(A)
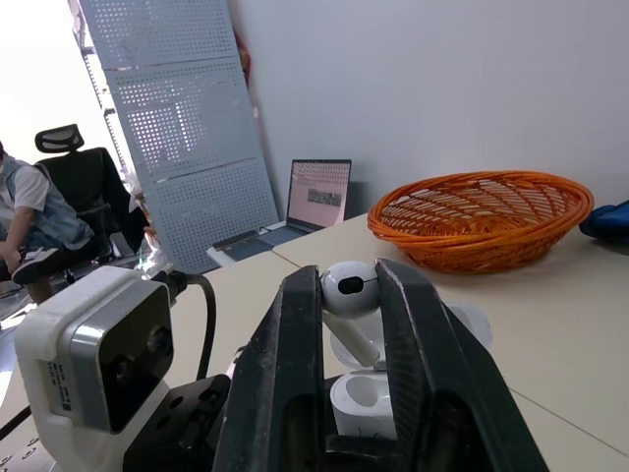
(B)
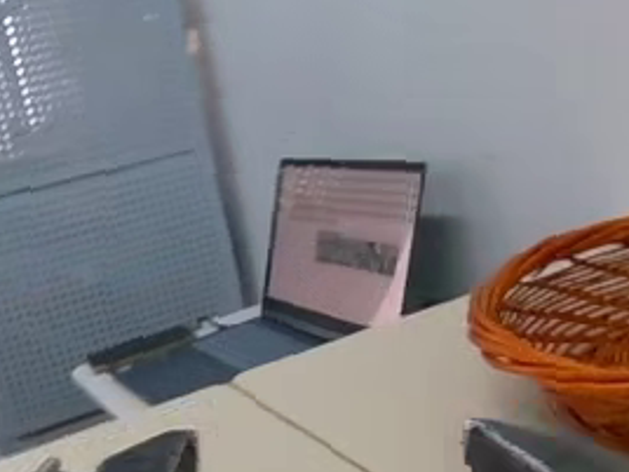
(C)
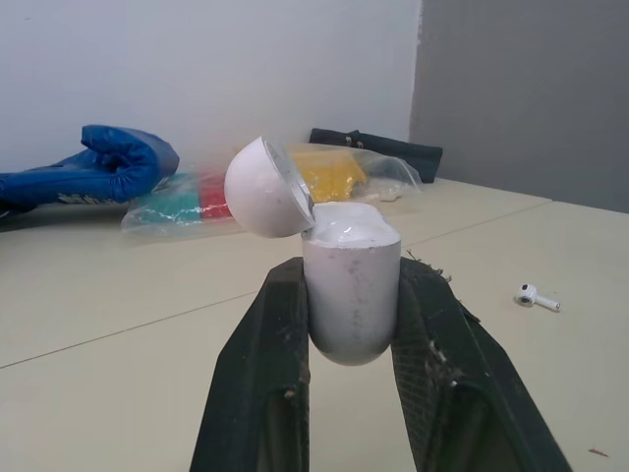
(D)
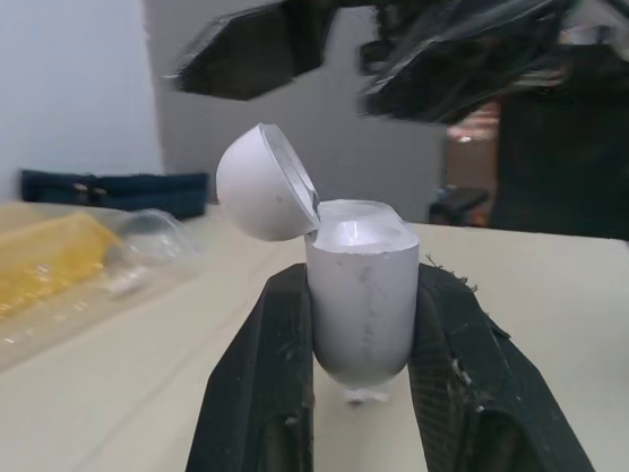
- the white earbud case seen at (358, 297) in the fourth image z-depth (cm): 7
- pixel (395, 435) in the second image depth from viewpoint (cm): 59
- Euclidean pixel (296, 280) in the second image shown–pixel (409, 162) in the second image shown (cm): 26
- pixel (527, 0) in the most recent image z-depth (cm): 10
